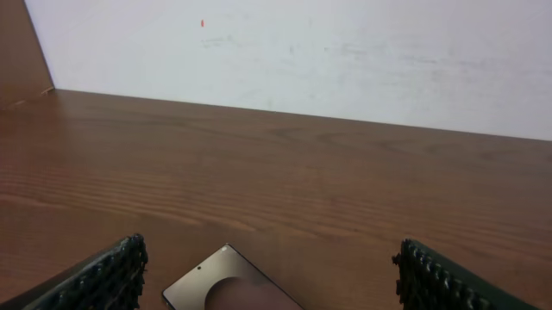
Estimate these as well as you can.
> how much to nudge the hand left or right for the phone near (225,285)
Left by 4.6 cm.
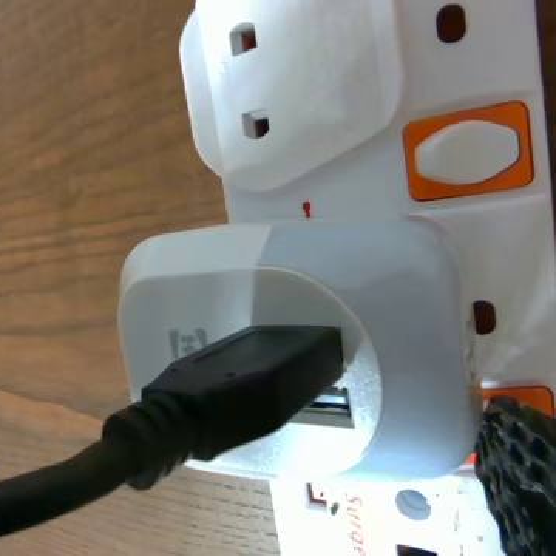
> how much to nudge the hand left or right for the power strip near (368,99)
Right by 3.1 cm.
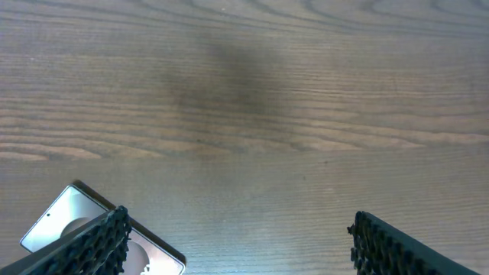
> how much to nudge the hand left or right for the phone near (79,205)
Left by 18.6 cm.
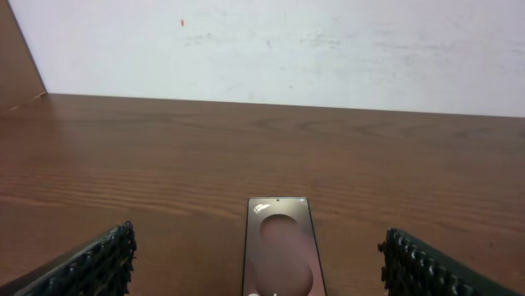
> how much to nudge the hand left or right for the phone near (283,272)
Right by 1.9 cm.
